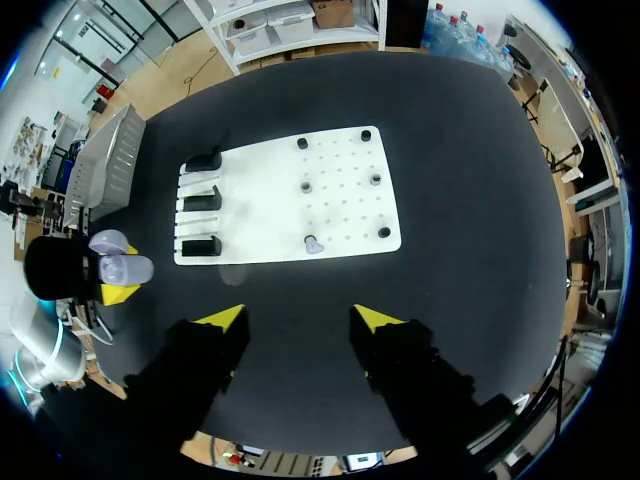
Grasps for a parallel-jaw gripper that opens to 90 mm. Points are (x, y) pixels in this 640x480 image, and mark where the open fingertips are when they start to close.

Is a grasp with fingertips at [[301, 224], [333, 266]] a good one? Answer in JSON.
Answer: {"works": true}

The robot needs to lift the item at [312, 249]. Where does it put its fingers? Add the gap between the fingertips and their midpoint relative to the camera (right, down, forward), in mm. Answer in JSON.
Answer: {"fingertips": [[307, 262], [324, 232]], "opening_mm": 37, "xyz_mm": [9, 15, 224]}

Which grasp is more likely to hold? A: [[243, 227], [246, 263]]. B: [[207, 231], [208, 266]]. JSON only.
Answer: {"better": "B", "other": "misses"}

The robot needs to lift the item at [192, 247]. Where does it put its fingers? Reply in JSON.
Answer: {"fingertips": [[207, 232], [208, 265]]}

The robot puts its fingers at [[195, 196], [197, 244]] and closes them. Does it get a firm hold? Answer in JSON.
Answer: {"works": false, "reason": "blocked"}

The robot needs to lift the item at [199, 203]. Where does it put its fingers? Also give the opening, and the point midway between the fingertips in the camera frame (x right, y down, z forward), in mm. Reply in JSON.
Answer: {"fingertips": [[208, 190], [208, 219]], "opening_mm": 41, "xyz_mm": [-129, -37, 254]}

